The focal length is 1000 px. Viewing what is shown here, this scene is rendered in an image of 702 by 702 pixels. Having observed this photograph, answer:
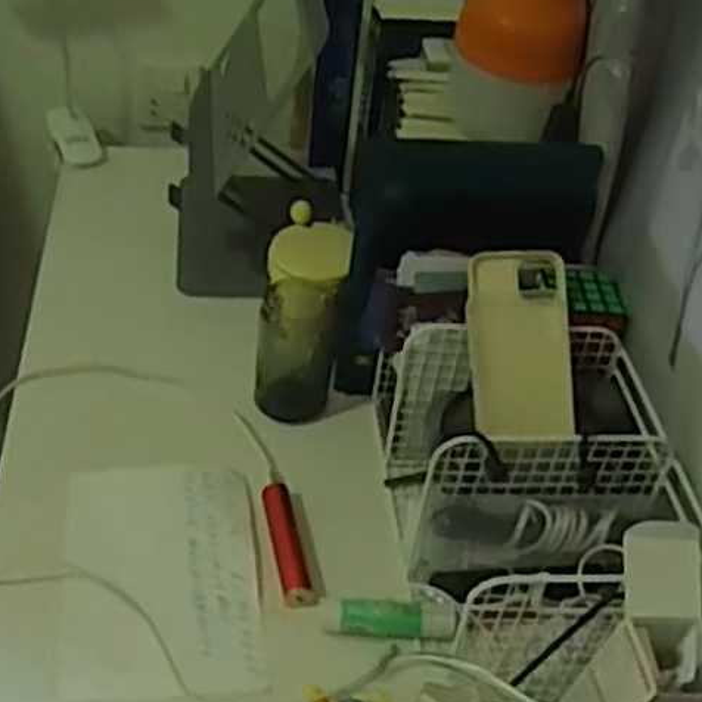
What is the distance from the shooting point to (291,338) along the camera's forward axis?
91.6cm

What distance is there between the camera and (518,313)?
783 millimetres

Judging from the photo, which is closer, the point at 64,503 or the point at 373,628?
the point at 373,628

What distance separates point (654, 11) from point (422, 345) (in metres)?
0.307

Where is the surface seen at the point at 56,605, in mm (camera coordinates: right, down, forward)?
(-219, 189, 727)

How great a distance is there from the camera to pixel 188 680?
696mm

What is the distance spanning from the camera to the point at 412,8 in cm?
105.6

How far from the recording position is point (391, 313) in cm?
87.0

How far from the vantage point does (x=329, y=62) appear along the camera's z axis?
1201 mm

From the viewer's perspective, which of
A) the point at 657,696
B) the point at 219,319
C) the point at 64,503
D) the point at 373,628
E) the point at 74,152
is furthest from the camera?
the point at 74,152

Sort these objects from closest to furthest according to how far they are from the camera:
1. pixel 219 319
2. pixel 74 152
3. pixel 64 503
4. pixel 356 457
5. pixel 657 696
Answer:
pixel 657 696, pixel 64 503, pixel 356 457, pixel 219 319, pixel 74 152

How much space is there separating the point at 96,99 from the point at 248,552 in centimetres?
75.7

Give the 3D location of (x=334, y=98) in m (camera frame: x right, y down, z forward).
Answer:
(-0.021, -0.304, 1.218)

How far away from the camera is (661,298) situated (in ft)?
2.341

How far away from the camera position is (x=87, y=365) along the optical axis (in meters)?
0.941

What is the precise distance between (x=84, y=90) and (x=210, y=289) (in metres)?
0.401

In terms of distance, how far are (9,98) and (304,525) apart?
770 mm

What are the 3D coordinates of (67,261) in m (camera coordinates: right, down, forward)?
(-0.306, -0.096, 1.068)

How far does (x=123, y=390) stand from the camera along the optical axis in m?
0.920

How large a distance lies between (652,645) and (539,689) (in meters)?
0.157

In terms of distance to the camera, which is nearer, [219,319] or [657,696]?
[657,696]

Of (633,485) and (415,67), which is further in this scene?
(415,67)

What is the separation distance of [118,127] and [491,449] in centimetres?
85.8
